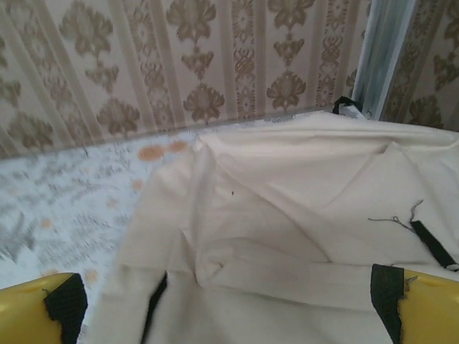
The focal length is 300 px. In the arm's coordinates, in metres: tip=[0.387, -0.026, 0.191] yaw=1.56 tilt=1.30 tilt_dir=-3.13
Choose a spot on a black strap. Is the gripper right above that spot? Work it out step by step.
Black strap: at (435, 244)
Spot straight below the gripper: below the picture
Gap right in the picture ≈ 0.177 m
Gap up in the picture ≈ 0.111 m
Picture right, in the arm's axes = (cos(yaw), sin(yaw)) = (cos(1.56), sin(1.56)) = (0.011, 1.000)
Picture up, in the arm's axes = (-sin(yaw), cos(yaw)) = (-1.000, 0.011)
Move = gap right * picture right + gap up * picture up = 0.177 * (0.011, 1.000) + 0.111 * (-1.000, 0.011) = (-0.109, 0.178) m
New position = tip + move = (0.387, -0.026) + (-0.109, 0.178) = (0.278, 0.152) m
Distance to move = sqrt((-0.109)^2 + 0.178^2) = 0.209 m
Lined up (within 0.02 m)? 0.209 >= 0.02, so no
